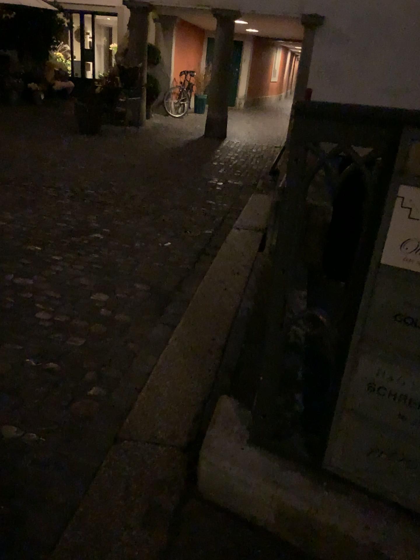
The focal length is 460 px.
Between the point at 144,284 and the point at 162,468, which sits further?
the point at 144,284

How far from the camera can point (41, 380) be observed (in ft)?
6.69

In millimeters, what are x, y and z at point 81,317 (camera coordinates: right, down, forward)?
(-707, 239, 2559)

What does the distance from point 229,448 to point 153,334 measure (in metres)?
1.13

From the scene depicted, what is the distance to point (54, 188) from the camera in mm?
4809

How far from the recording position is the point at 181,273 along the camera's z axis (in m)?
3.31

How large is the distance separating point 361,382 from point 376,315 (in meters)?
0.19

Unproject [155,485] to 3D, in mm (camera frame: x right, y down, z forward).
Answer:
(-176, 694, 1521)

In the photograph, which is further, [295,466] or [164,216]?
[164,216]

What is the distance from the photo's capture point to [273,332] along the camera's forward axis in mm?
1299

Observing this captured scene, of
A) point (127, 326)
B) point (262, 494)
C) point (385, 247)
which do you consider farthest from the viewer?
point (127, 326)

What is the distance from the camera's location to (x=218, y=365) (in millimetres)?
2174

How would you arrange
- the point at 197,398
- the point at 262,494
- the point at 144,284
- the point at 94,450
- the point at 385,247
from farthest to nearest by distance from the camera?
the point at 144,284 → the point at 197,398 → the point at 94,450 → the point at 262,494 → the point at 385,247

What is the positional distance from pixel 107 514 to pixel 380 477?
2.65 ft

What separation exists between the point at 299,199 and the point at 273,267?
0.64 ft

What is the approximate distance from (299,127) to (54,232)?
9.87ft

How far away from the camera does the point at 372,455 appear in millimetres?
1214

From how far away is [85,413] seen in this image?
189cm

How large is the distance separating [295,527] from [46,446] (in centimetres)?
93

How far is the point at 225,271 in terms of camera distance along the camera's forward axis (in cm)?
323

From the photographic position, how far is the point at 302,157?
1.14 m

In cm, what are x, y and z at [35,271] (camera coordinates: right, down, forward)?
(-113, -2, 302)

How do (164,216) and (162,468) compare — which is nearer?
(162,468)
